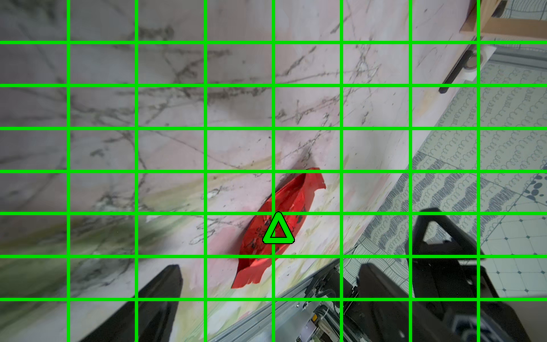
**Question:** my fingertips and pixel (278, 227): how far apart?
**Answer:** Approx. 1.8 in

